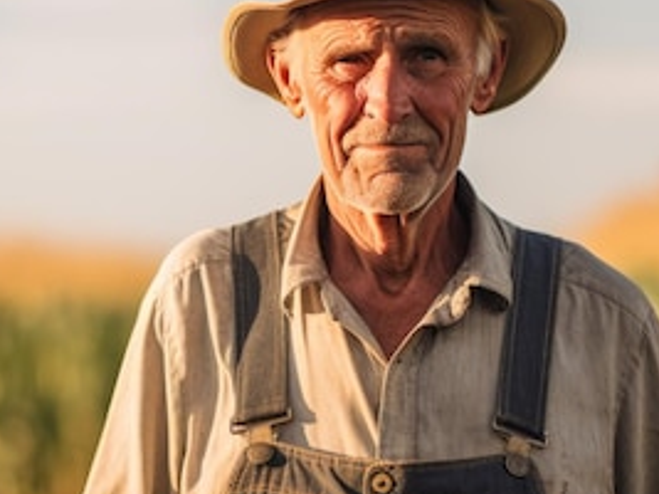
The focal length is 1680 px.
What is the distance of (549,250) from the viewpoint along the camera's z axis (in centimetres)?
234

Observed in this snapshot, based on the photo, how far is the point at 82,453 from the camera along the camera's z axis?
1684 cm

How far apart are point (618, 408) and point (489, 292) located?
237 mm

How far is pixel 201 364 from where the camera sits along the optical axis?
2.30m

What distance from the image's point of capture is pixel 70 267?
39.2m

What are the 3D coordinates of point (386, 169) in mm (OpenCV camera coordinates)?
(76, -104, 2251)

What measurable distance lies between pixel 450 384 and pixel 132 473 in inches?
17.7

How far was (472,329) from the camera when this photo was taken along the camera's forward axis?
2.26m

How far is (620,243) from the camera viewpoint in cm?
2857

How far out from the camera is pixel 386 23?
2.28m

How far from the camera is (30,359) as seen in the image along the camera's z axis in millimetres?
15577

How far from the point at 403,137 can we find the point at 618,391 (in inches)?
17.8

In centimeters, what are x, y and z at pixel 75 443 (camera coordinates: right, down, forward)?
(-248, 191, 1630)

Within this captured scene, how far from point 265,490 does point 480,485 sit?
11.0 inches

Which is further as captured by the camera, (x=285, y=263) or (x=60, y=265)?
(x=60, y=265)

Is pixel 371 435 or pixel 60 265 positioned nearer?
pixel 371 435

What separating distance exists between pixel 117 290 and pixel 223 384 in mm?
34884

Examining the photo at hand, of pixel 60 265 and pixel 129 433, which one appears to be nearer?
pixel 129 433

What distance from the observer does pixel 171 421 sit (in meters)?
2.28

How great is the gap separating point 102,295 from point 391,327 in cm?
2763

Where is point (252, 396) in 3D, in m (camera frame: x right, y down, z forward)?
(-0.10, 0.20, 2.23)
